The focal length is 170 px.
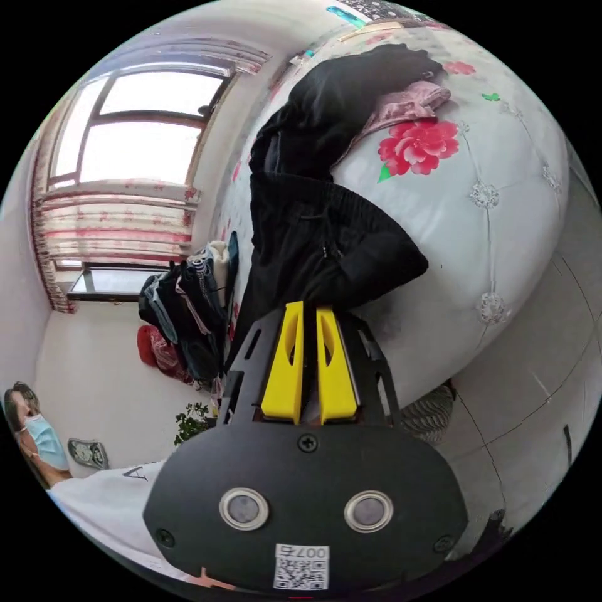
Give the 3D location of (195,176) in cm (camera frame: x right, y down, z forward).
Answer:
(-107.0, -129.8, 128.0)

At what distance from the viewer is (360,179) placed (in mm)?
243

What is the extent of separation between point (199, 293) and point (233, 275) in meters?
0.20

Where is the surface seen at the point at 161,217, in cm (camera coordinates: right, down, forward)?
(-147.6, -91.9, 134.1)

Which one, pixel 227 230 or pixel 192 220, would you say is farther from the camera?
pixel 192 220

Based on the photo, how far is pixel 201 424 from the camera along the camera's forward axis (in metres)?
1.07

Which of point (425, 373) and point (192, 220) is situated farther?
point (192, 220)

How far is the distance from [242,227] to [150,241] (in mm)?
1521

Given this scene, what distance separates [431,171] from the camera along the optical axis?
0.14 m

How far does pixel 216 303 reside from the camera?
0.92 m

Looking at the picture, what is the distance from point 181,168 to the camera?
122.9 cm

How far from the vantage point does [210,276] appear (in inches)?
31.64

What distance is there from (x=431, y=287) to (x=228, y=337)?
100.5 cm

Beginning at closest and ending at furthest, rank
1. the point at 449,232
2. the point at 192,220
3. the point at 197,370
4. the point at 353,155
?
1. the point at 449,232
2. the point at 353,155
3. the point at 197,370
4. the point at 192,220

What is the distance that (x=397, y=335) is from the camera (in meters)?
0.20

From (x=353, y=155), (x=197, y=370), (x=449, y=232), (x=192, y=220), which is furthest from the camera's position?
(x=192, y=220)

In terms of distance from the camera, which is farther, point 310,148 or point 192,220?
point 192,220

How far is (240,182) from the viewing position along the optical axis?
0.96m

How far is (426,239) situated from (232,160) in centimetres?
199.3

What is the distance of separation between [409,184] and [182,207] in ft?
6.69

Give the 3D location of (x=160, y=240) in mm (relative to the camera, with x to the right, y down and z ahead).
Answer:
(-1564, -718, 1472)

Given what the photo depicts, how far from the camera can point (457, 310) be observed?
0.14 meters

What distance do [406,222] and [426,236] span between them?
0.114ft
